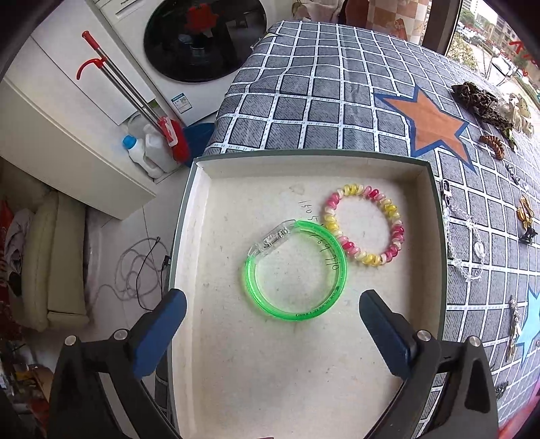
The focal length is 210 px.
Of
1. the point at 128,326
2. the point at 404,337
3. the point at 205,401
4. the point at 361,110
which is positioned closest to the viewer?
the point at 404,337

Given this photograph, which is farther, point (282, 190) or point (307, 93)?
point (307, 93)

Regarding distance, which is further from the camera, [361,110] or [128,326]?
[128,326]

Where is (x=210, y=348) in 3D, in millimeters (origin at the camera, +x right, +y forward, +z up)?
(-55, 159, -105)

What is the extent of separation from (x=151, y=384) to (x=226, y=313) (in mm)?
1014

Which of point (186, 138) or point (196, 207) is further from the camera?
point (186, 138)

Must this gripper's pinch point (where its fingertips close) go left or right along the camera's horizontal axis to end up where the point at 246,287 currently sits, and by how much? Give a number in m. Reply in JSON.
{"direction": "left", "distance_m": 0.020}

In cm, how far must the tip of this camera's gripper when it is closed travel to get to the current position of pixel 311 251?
5.0

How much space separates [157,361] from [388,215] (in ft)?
0.62

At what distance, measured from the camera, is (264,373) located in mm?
145

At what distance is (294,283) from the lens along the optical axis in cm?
16.1

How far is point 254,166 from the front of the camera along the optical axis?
0.18 meters

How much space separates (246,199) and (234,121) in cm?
9.8

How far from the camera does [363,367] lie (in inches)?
5.22

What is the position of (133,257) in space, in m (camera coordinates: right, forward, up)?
(-0.672, 0.844, -0.130)

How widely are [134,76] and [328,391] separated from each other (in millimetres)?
1084

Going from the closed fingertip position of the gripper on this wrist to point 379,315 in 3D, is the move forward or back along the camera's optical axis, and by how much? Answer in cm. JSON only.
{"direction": "back", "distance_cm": 5.2}

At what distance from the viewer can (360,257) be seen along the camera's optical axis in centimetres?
14.9

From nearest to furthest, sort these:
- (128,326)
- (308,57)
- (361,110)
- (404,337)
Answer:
(404,337) < (361,110) < (308,57) < (128,326)

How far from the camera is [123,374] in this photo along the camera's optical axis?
42 mm

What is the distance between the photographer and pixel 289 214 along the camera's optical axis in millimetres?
175

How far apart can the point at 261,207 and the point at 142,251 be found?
2.954 ft

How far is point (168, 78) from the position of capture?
2.069 feet

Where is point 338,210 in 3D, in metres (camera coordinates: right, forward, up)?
(0.056, 0.168, 0.017)

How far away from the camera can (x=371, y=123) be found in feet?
0.62

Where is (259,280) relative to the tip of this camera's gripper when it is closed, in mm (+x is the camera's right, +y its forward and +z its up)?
(-10, 36, -6)

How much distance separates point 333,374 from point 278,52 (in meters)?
0.43
